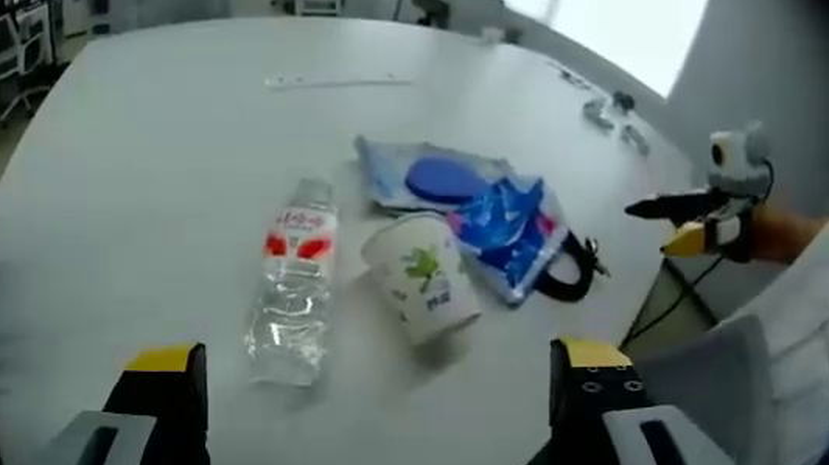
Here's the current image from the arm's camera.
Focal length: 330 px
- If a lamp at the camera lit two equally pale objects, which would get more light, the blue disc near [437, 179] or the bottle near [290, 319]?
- the bottle
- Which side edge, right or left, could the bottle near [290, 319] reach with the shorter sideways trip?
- left
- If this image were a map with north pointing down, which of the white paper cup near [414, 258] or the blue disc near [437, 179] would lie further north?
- the white paper cup
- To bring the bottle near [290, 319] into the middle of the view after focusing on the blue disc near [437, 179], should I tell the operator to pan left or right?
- left
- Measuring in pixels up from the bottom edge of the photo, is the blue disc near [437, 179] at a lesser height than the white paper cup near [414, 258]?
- no
